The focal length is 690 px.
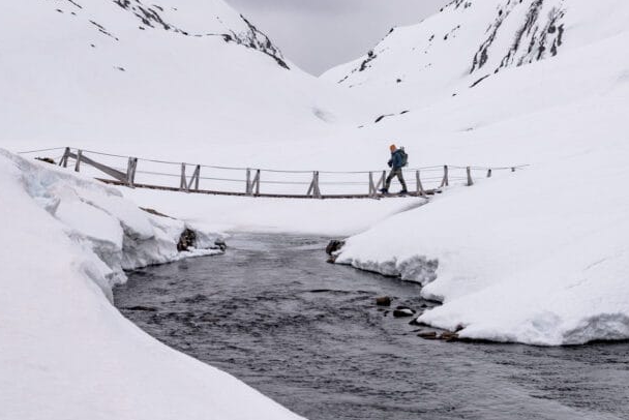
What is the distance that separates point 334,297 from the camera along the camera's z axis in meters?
16.8

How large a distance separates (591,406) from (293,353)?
4928 millimetres

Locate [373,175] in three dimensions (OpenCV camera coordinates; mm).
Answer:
(3379, -1963, 38908)

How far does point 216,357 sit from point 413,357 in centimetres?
322

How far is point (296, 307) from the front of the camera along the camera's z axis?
15694 millimetres

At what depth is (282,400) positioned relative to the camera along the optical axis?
369 inches

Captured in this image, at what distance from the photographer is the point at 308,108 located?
7900 cm

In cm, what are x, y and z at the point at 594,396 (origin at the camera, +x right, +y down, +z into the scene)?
(386, 258, 944)

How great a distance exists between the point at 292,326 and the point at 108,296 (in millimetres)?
4001

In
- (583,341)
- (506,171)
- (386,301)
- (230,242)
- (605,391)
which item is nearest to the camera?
(605,391)

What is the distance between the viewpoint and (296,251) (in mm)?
24924

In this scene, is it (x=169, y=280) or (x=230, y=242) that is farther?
(x=230, y=242)

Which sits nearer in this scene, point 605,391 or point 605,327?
point 605,391

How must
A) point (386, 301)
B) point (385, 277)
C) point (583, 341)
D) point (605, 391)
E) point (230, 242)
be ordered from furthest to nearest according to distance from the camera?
point (230, 242)
point (385, 277)
point (386, 301)
point (583, 341)
point (605, 391)

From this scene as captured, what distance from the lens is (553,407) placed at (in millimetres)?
9088

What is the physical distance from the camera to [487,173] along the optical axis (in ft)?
109

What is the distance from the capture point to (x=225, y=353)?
11.8 metres

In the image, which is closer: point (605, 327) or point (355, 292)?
point (605, 327)

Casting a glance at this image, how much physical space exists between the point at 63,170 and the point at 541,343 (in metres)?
14.8

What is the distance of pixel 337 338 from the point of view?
1297 centimetres

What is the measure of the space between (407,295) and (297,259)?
673 cm

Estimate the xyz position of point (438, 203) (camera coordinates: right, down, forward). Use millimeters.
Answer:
(4061, -216, 22438)

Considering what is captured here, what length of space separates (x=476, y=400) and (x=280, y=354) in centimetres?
368
